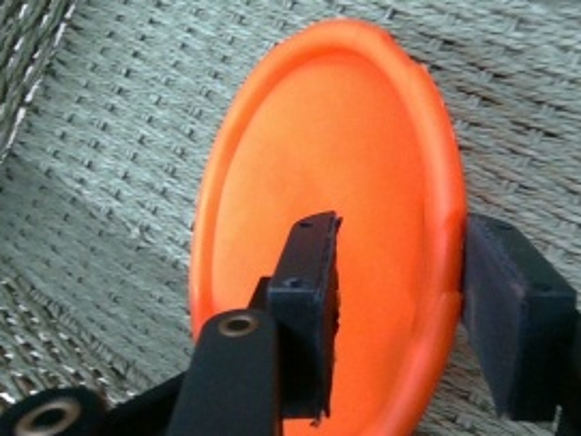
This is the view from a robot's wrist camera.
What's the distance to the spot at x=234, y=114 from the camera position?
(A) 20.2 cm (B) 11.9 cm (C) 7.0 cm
A

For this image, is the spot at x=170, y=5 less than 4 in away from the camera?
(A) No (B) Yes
A

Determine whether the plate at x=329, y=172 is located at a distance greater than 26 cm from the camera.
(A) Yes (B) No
B

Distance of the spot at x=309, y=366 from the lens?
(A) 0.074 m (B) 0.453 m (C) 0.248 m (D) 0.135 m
A

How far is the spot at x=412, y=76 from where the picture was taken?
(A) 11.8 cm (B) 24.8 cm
A

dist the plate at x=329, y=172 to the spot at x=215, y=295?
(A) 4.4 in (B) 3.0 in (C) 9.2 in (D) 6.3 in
B

